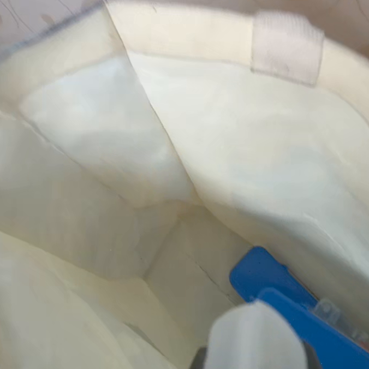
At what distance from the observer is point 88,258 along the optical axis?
349 mm

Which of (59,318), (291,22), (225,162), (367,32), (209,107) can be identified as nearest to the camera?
(291,22)

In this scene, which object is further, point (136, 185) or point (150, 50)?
point (136, 185)

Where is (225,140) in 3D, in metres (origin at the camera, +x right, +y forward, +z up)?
(0.031, 0.261, 0.030)

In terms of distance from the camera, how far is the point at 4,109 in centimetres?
22.1

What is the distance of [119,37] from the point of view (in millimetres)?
212

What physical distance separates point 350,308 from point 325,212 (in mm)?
111

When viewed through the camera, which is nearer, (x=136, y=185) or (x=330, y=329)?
(x=330, y=329)

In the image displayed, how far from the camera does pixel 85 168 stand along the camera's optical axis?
298 millimetres

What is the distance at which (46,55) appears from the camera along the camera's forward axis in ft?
0.685

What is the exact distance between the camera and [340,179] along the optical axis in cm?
22.5

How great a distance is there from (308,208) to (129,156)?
14.9 cm

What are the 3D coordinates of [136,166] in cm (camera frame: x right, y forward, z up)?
(-3.7, 31.7, 1.5)

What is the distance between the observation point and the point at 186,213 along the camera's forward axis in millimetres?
446

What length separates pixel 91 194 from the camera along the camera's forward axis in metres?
0.320

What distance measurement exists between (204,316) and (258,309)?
13.20 inches

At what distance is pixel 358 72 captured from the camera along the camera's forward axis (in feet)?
0.532

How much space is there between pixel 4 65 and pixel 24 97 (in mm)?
24

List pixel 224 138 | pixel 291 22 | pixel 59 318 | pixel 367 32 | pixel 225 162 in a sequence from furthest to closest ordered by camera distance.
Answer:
1. pixel 367 32
2. pixel 225 162
3. pixel 224 138
4. pixel 59 318
5. pixel 291 22

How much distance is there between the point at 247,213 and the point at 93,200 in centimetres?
13.7

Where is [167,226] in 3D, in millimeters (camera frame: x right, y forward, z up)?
(-15, 438, -44)

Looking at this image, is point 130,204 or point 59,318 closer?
point 59,318

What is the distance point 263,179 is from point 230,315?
0.678 ft
